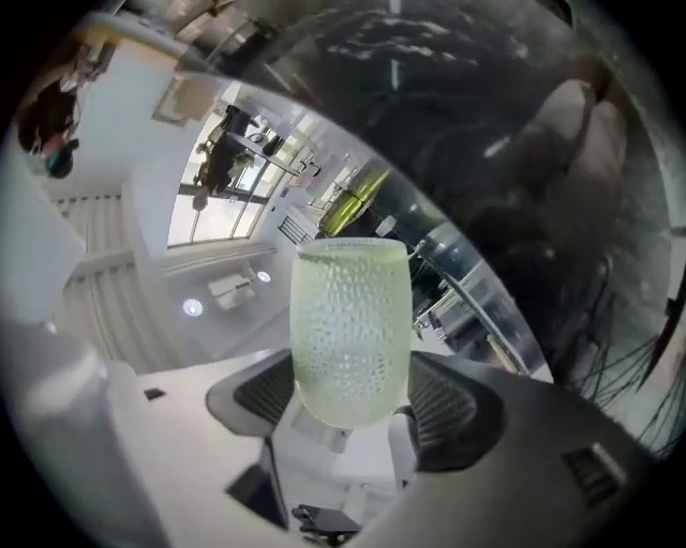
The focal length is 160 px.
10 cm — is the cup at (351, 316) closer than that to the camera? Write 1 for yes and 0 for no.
1
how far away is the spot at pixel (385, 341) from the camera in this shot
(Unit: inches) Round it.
Roughly 3 in.
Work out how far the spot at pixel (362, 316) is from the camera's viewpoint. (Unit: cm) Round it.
Roughly 8 cm.
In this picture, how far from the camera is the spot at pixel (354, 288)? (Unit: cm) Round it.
Roughly 8 cm.
